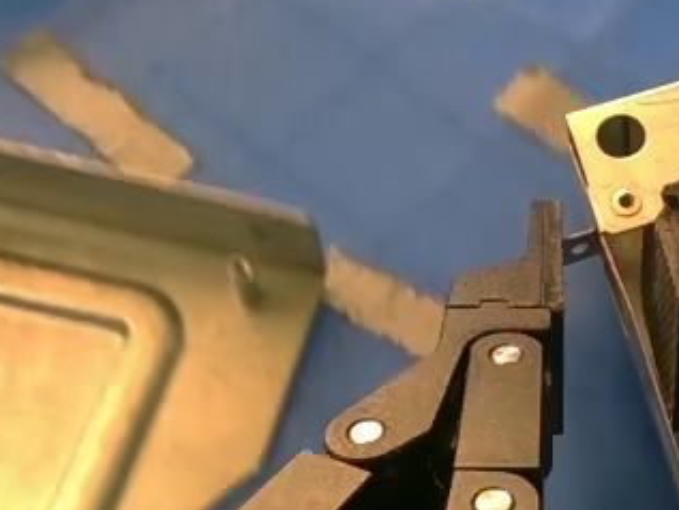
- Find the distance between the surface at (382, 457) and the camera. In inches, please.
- The camera is 3.9 inches from the surface at (382, 457).
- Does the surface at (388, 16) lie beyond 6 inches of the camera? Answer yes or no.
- yes
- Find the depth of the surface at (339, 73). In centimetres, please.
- It's 23.9 centimetres away.
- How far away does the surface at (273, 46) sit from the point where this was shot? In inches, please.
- Estimated at 9.7 inches.
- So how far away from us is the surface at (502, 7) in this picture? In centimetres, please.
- Estimated at 24.4 centimetres.
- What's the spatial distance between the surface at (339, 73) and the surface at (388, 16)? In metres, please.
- Somewhere around 0.022 metres.
